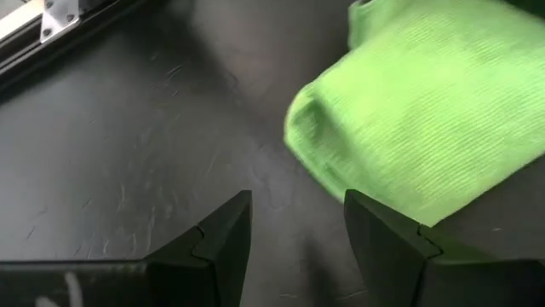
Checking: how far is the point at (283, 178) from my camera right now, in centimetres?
The depth is 16.6 centimetres.

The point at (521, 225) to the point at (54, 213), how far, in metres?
Approximately 0.300 metres.

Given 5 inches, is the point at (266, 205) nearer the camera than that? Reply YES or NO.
NO

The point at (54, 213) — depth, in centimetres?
It's about 21.5 centimetres away.

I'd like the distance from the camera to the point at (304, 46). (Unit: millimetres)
203 millimetres, roughly.

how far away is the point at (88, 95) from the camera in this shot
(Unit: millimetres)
Roughly 261 millimetres from the viewpoint.

